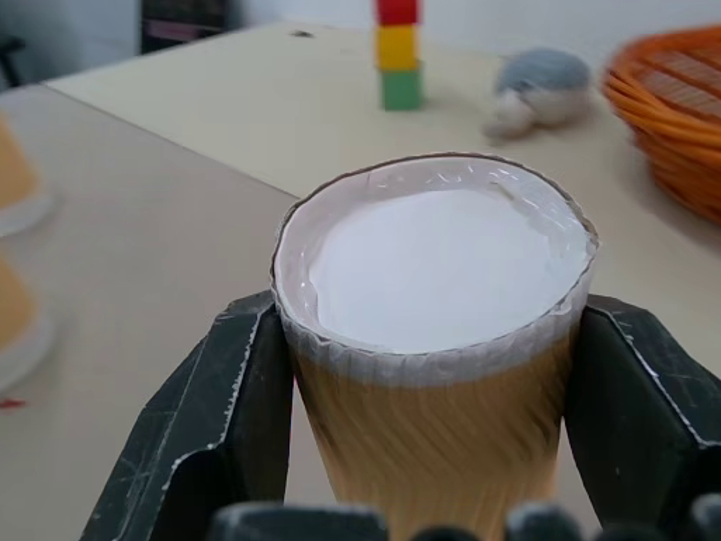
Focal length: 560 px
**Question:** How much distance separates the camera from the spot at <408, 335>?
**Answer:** Roughly 3.0 in.

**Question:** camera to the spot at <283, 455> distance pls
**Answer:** It's 3.3 in away.

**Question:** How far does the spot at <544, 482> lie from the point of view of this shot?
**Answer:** Looks like 3.8 in.

